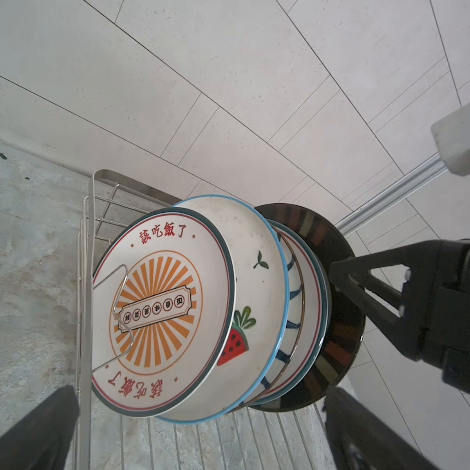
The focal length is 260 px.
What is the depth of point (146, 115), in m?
0.402
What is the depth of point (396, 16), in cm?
36.9
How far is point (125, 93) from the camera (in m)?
0.372
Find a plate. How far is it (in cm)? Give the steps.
Location: (174, 300)
Edge pixels: (163, 412), (164, 209)
Apparent span = sqrt((164 - 163)**2 + (412 - 209)**2) = 203 px
True span ~ 17.6 cm
Depth = focal length * true span / apparent span = 260 * 17.6 / 203 = 22.5 cm
